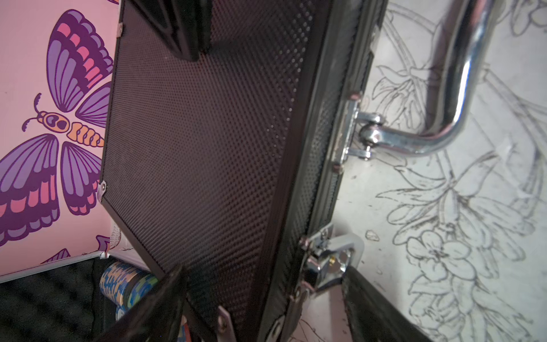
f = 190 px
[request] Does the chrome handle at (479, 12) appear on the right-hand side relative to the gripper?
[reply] yes
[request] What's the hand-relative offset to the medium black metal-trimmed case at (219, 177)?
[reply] left: 2.0 cm, up: 4.6 cm and forward: 1.2 cm
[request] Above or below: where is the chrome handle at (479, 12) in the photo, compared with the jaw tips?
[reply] above
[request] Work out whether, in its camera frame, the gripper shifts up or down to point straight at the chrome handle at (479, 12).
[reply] up
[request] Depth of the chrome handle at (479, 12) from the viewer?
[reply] about 7.9 cm
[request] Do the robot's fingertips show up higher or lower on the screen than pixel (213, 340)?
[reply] higher
